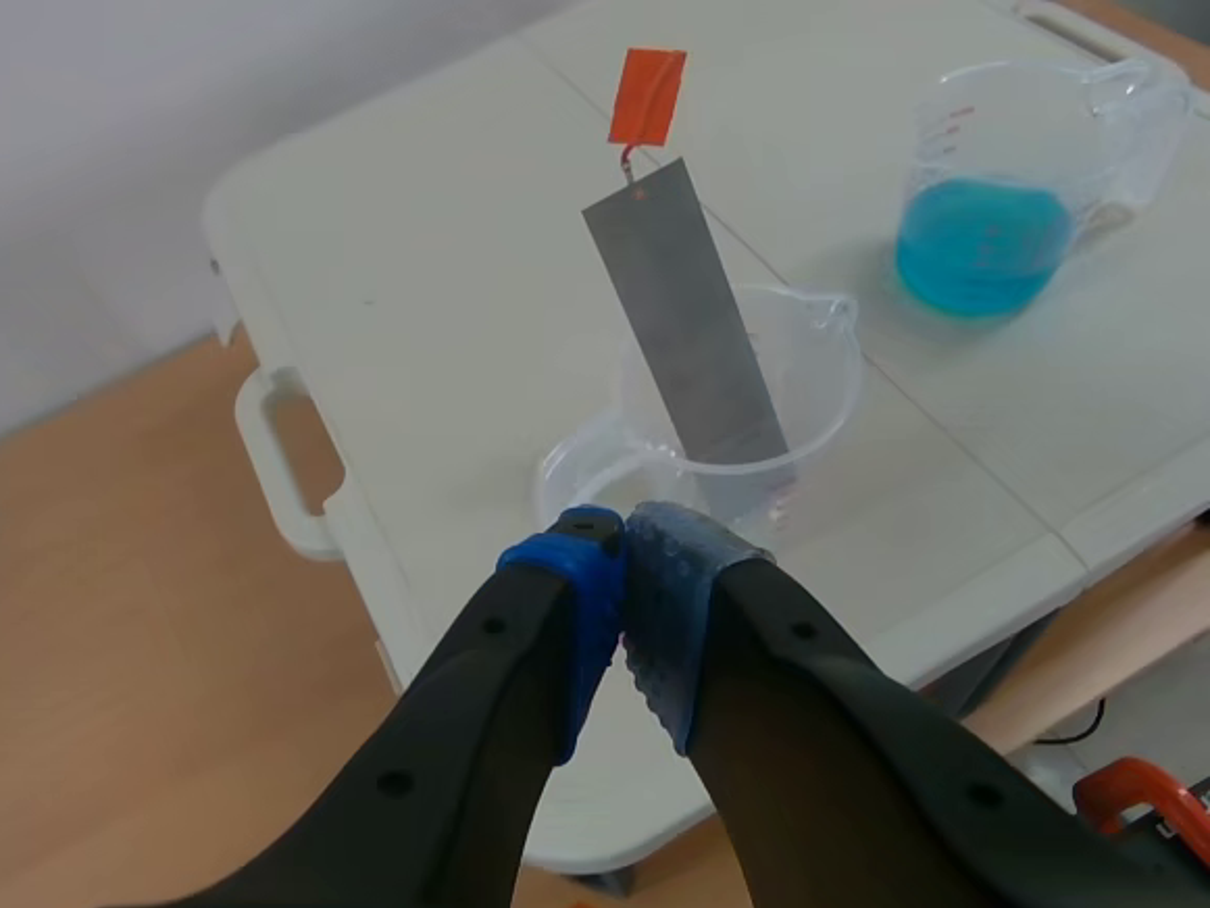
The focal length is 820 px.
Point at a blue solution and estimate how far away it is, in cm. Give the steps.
Pixel: (981, 244)
Opposite edges: (898, 236), (1060, 260)
Apparent size = √((1060 - 898)² + (260 - 236)²) = 164 px
Actual size ≈ 7.2 cm
Distance = focal length × actual size / apparent size = 820 × 7.2 / 164 = 36.0 cm
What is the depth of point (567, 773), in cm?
32.8
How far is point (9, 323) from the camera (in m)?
0.73
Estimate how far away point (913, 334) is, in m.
0.41
